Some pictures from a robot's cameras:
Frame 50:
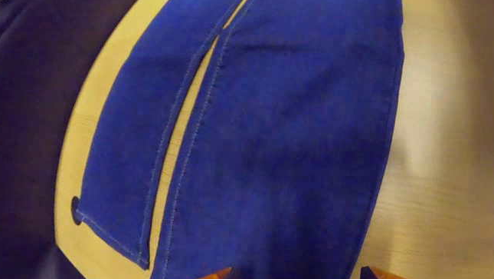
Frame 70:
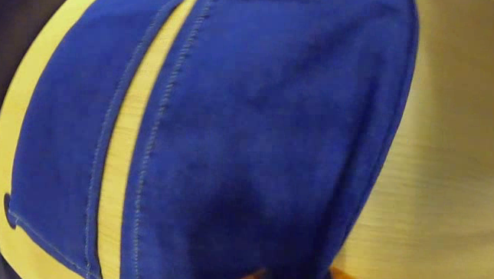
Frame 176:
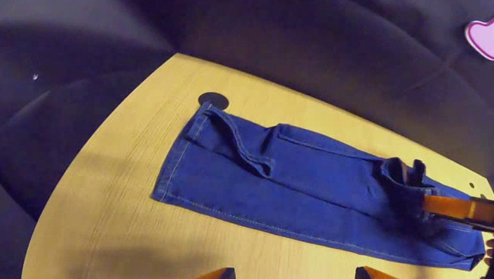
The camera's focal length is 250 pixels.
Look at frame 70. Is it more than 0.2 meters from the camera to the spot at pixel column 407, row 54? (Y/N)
N
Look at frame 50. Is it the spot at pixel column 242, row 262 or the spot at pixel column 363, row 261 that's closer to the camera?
the spot at pixel column 363, row 261
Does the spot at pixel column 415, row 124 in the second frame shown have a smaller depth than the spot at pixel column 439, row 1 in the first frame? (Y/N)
Y
